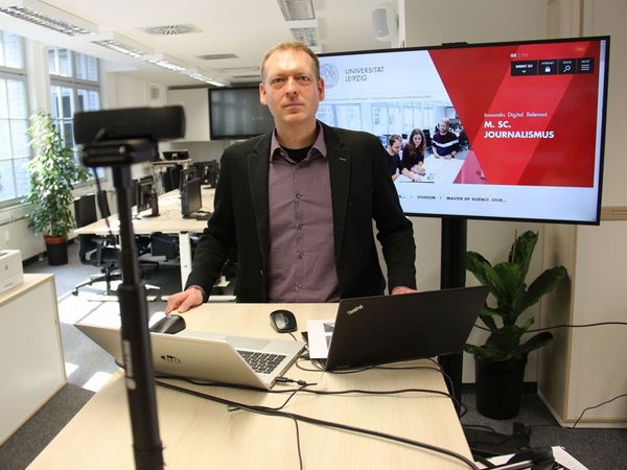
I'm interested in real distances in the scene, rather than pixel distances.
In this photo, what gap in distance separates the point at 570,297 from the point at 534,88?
4.43 feet

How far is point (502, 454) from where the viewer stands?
5.24 feet

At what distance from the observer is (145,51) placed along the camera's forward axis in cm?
771

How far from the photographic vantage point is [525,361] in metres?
2.82

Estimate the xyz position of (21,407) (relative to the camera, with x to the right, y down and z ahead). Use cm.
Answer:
(-166, 98, 294)

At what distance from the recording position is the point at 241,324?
1.61 meters

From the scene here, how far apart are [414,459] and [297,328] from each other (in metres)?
0.66

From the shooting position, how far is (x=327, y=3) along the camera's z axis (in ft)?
19.0

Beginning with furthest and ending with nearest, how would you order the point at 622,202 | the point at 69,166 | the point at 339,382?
the point at 69,166 → the point at 622,202 → the point at 339,382

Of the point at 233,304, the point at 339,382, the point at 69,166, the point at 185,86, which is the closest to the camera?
the point at 339,382

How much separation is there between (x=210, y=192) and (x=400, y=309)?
6.49 metres

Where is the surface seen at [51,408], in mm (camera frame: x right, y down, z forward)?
(-1580, 1050, 3131)

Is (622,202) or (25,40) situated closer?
(622,202)

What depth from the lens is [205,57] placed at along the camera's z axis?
29.9ft

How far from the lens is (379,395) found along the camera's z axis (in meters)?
1.20

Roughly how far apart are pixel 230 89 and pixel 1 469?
9163 mm

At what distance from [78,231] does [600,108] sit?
14.9 ft

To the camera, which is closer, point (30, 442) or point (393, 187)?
point (393, 187)

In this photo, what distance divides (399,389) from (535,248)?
6.53 ft

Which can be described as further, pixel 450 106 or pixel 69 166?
pixel 69 166

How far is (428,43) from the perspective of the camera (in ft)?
9.13

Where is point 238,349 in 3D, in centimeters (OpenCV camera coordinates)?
(-20, 31, 140)

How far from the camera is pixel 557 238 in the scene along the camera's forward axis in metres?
2.76
